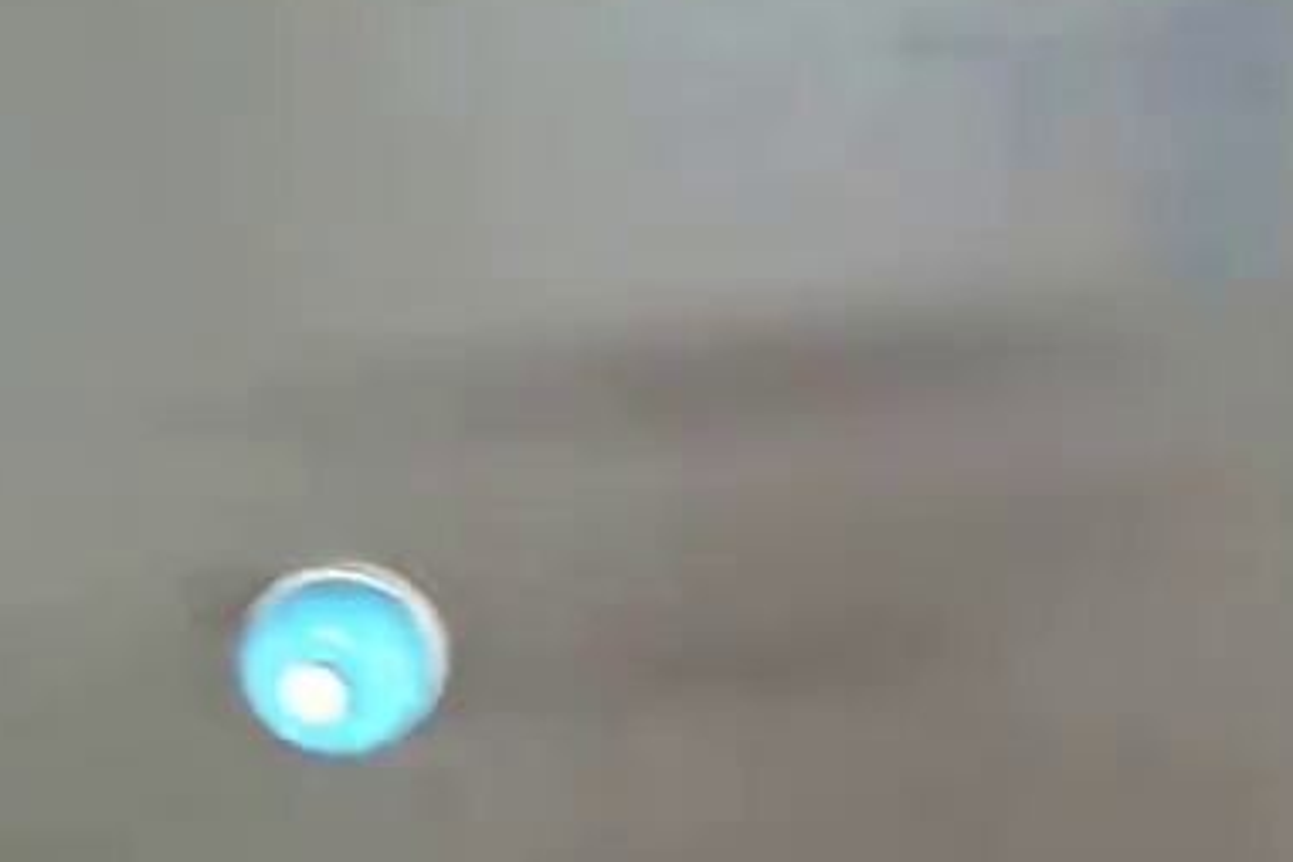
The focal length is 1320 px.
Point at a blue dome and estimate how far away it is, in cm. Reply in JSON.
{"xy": [341, 646], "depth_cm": 41.3}
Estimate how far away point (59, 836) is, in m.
0.47
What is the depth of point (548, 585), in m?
0.44
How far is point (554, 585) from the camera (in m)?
0.44
